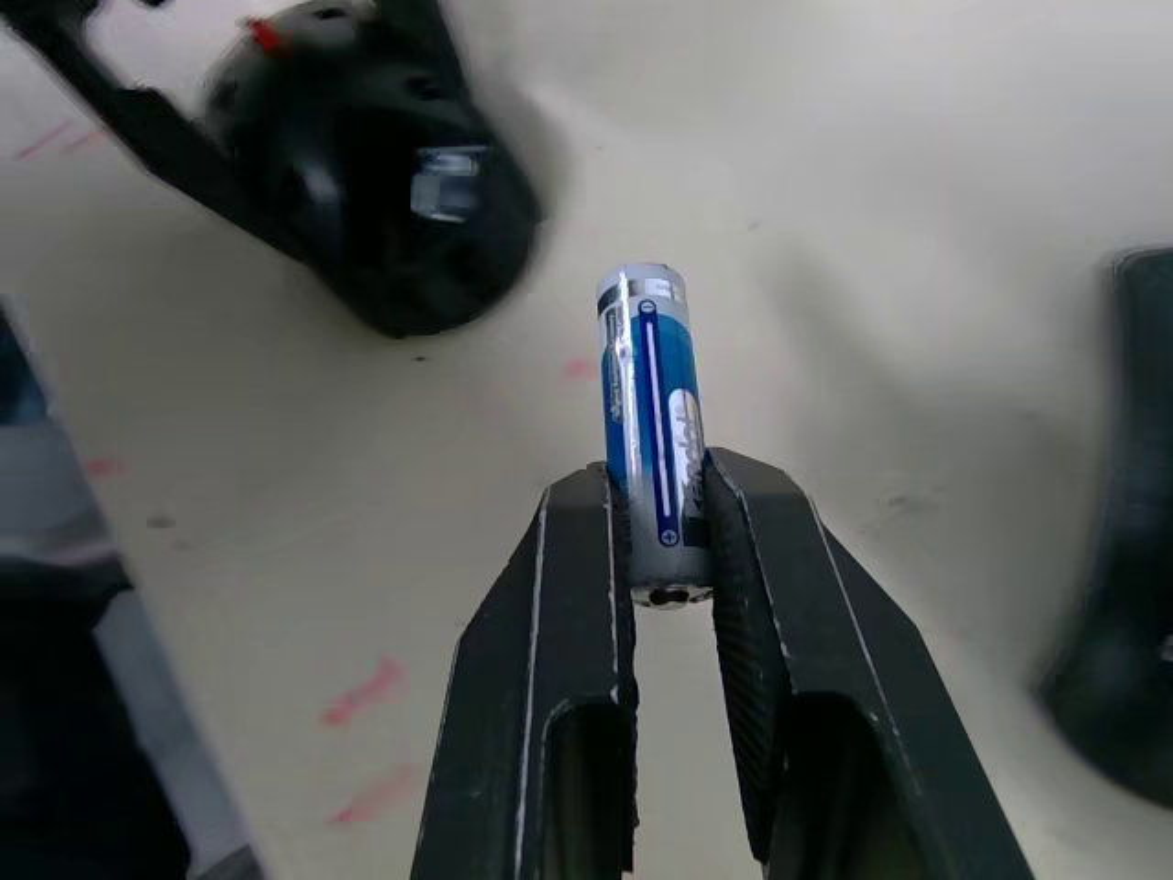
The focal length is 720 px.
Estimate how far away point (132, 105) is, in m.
0.16
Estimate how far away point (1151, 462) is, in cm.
13.7
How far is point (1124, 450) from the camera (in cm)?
14.7
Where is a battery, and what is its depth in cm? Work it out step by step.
Location: (649, 367)
Edge pixels: (607, 438), (700, 432)
Size in the image = √((700 - 607)² + (438 - 432)²) = 93 px
True size ≈ 1.3 cm
Distance from the camera = focal length · true size / size in the image = 720 · 1.3 / 93 = 10.1 cm
